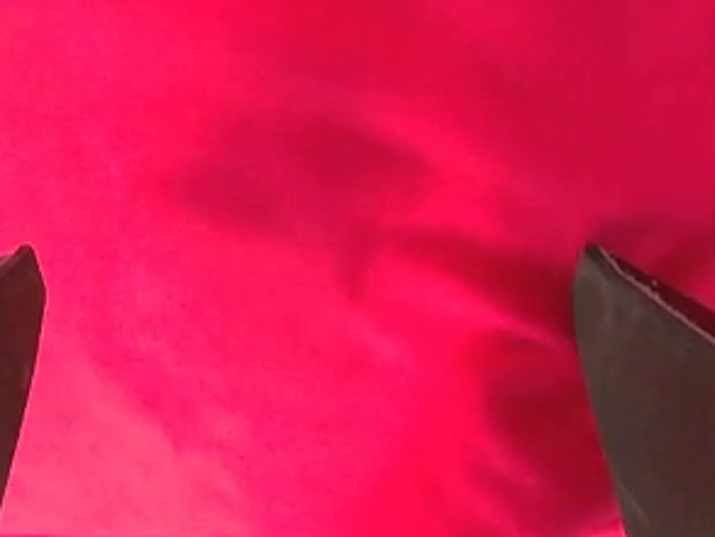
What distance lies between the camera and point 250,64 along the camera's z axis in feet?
0.491

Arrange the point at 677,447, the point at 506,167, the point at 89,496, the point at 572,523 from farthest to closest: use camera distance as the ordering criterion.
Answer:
the point at 89,496
the point at 572,523
the point at 506,167
the point at 677,447

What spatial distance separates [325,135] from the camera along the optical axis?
0.152 meters

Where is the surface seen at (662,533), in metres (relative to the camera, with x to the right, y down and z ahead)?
(0.037, 0.031, 0.121)

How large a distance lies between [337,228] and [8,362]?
2.17 inches

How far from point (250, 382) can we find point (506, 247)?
0.177ft

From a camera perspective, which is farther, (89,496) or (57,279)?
(89,496)

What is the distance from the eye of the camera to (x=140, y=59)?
0.502 feet

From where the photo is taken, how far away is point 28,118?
0.162 meters

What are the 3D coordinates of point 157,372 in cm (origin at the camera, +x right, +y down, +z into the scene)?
(-3.7, 1.9, 17.9)

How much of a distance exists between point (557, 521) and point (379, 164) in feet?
0.227

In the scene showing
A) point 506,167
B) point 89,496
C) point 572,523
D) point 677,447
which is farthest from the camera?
point 89,496

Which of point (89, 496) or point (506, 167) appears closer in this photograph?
point (506, 167)

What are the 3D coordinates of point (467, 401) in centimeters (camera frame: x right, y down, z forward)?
(1.8, 2.2, 16.6)

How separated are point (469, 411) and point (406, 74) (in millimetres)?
59

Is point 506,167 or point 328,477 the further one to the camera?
point 328,477

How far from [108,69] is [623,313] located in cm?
9.0

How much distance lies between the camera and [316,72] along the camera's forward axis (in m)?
0.148

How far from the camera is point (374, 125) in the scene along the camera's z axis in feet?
0.491

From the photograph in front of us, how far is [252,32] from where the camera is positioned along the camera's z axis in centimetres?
14.7

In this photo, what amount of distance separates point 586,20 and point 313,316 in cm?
6.7

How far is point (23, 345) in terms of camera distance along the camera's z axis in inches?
5.55

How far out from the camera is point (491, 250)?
15.3 cm
